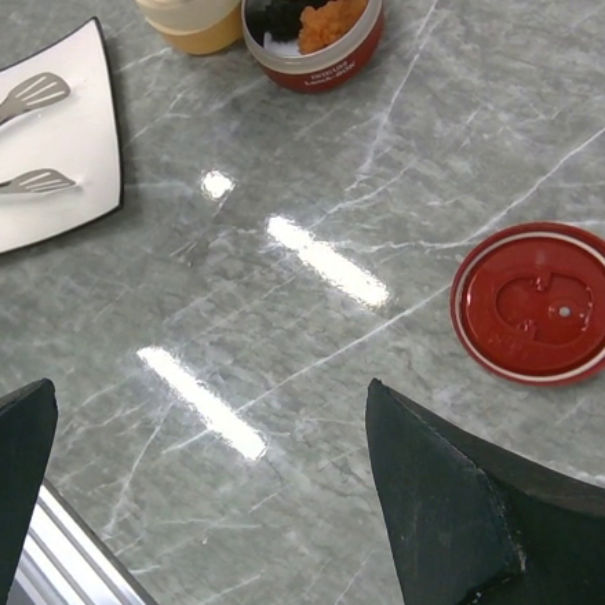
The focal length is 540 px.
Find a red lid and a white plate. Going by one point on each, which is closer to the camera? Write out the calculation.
Red lid: at (545, 303), depth ~ 39.0 cm
White plate: at (70, 137), depth ~ 55.8 cm
Compare the depths: 39.0 < 55.8
Closer to the camera: red lid
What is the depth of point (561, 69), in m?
0.41
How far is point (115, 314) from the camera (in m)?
0.53
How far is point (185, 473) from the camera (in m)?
0.48
